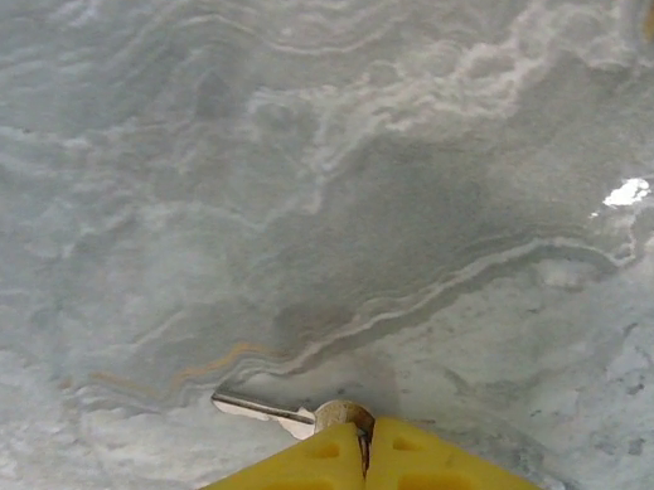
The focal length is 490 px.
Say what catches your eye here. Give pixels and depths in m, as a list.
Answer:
- slim pale key (263, 410): 0.099 m

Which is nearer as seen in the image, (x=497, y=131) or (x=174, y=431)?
(x=497, y=131)

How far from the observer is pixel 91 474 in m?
0.110

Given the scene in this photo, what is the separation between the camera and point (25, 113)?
9.3cm

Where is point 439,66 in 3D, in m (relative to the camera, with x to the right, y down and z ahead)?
(0.018, -0.029, 0.080)

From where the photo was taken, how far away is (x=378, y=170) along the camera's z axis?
8.5cm

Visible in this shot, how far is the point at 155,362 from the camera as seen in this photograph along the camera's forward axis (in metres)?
0.101

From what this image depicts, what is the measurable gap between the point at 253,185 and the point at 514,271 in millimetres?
49

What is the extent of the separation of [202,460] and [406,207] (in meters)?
0.069

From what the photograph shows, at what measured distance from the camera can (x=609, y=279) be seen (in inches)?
3.27

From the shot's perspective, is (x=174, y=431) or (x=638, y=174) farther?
(x=174, y=431)

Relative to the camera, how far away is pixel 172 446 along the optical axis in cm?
10.5

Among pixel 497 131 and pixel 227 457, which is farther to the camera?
pixel 227 457

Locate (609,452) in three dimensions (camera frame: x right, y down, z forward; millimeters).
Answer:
(55, 40, 90)

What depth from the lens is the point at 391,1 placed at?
0.260 feet

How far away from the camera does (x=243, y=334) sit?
0.315 feet

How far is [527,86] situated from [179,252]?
6.8 cm

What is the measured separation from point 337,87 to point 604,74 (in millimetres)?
43
